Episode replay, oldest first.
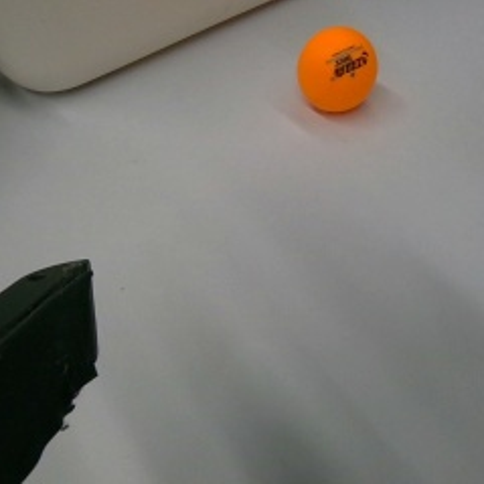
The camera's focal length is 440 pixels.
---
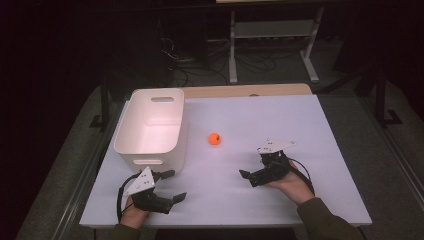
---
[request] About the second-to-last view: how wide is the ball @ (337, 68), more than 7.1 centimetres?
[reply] No
